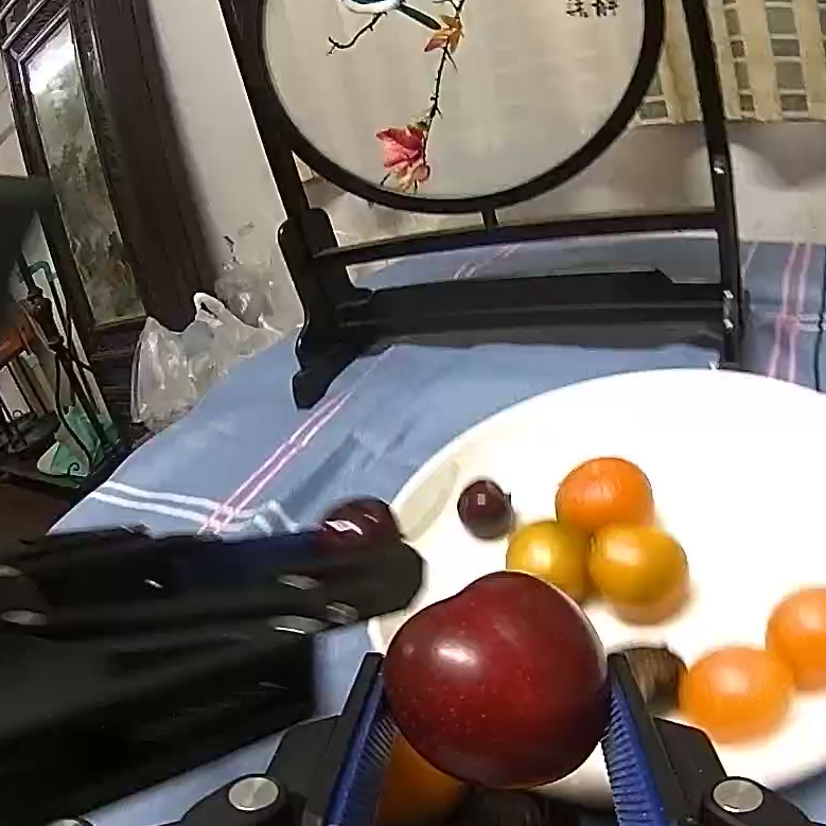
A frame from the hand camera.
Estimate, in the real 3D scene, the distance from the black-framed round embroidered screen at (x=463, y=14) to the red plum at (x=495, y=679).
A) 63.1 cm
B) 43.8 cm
B)

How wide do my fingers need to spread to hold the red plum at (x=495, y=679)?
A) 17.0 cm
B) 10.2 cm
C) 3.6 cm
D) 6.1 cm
C)

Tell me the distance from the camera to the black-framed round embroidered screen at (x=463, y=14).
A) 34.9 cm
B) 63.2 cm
A)

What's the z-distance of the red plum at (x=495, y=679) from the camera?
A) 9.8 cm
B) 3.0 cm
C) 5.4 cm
A)

